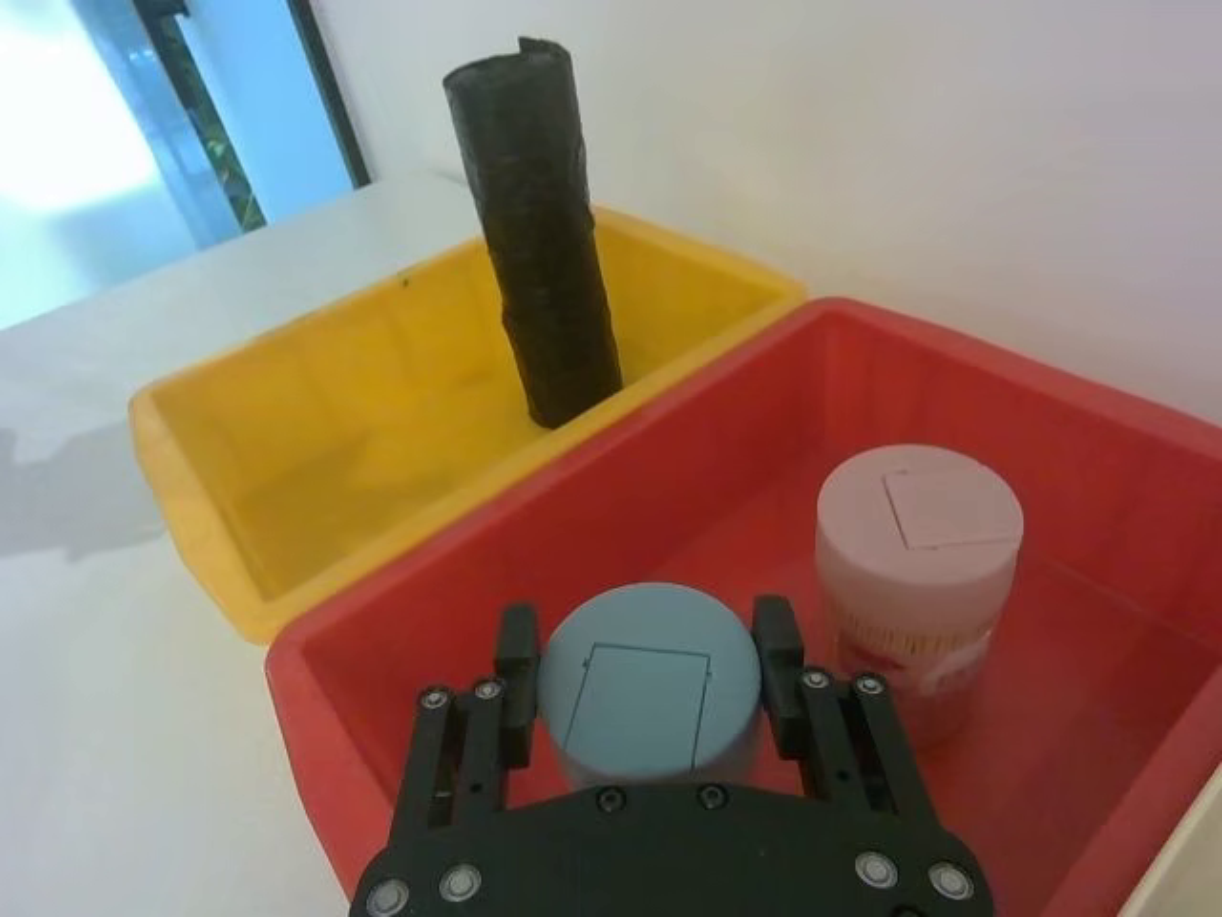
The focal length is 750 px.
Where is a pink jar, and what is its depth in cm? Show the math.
Pixel: (919, 572)
Opposite edges: (816, 552), (1007, 600)
Size in the image = √((1007 - 816)² + (600 - 552)²) = 197 px
True size ≈ 4.6 cm
Distance from the camera = focal length · true size / size in the image = 750 · 4.6 / 197 = 17.5 cm
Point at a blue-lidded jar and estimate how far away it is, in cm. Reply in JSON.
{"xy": [625, 686], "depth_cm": 16.4}
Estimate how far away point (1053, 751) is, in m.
0.214
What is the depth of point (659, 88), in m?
0.404
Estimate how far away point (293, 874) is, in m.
0.229
